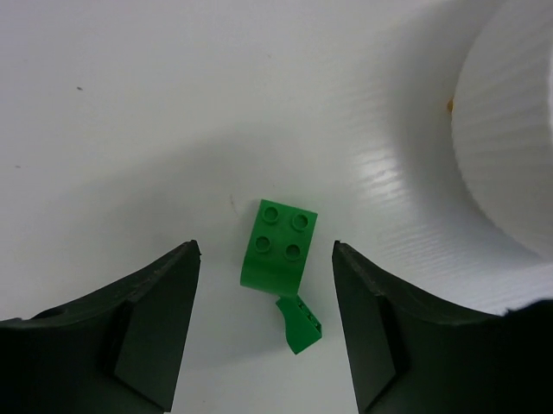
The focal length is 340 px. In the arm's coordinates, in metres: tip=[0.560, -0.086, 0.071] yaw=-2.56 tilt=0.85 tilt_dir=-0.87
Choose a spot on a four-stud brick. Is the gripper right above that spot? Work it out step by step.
Four-stud brick: pixel (281, 248)
Spot straight below the gripper: (272, 242)
Offset right in the image ≈ 0.004 m
Offset up in the image ≈ -0.004 m
Image right, in the arm's axes = (cos(yaw), sin(yaw)) = (cos(-2.56), sin(-2.56)) = (-0.836, -0.549)
Image up, in the arm's axes = (-sin(yaw), cos(yaw)) = (0.549, -0.836)
Move = offset right * image right + offset up * image up = 0.004 * (-0.836, -0.549) + (-0.004) * (0.549, -0.836) = (-0.006, 0.001) m
New position = tip + move = (0.560, -0.086) + (-0.006, 0.001) = (0.554, -0.085) m
Length of the move = sqrt((-0.006)^2 + 0.001^2) = 0.006 m
Lined up (within 0.02 m)? 0.006 < 0.02, so yes
